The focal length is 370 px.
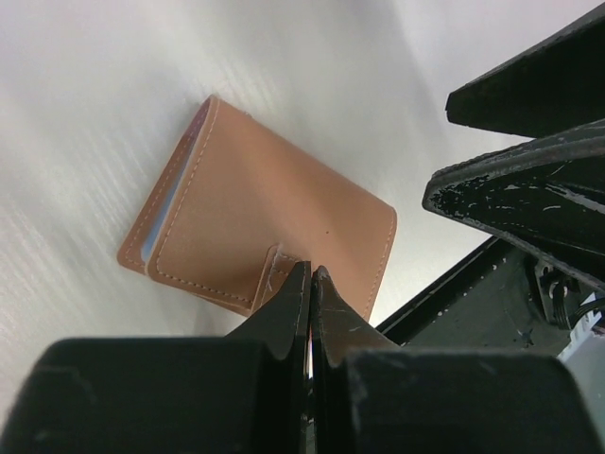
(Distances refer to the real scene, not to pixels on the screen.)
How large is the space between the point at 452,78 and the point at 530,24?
7.8 centimetres

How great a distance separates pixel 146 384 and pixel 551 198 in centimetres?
11.1

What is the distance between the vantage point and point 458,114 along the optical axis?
0.518ft

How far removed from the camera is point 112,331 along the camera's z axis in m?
0.152

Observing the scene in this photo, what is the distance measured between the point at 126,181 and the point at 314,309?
0.318 feet

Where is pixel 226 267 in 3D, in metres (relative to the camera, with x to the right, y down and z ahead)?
(-0.030, 0.015, 0.139)

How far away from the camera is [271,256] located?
147 mm

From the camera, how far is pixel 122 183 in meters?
0.145

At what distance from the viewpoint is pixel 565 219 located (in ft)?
0.347

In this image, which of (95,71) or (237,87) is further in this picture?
(237,87)

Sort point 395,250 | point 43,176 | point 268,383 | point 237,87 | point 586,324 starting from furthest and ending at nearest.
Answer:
point 586,324, point 395,250, point 237,87, point 43,176, point 268,383

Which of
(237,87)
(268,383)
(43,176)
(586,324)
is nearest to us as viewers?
(268,383)

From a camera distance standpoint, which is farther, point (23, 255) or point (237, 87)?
point (237, 87)

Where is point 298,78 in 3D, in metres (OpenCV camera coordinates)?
(-0.004, -0.069, 0.171)

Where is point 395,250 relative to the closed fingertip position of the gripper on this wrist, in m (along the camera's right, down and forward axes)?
(0.050, -0.006, 0.065)

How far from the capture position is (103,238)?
0.145 meters

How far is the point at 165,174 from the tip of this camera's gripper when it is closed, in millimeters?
71

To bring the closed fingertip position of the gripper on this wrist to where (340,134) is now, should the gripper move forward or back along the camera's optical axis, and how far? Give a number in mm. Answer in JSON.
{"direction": "forward", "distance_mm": 37}

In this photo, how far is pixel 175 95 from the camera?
0.149 meters

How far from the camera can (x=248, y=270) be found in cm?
14.3

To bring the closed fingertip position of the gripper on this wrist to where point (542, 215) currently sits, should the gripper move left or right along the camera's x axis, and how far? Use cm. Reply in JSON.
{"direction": "right", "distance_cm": 6.8}

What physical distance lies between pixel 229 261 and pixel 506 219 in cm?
9.6

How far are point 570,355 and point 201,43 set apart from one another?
366 millimetres

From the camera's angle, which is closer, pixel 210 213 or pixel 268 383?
pixel 268 383

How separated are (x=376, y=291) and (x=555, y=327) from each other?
0.675 ft

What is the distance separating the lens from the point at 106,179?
14.3cm

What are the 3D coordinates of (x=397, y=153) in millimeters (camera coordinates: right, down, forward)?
(50, -41, 204)
